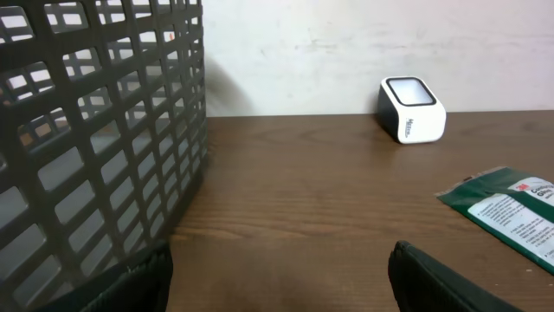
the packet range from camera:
336 millimeters.
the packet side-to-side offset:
271 millimeters to the right.
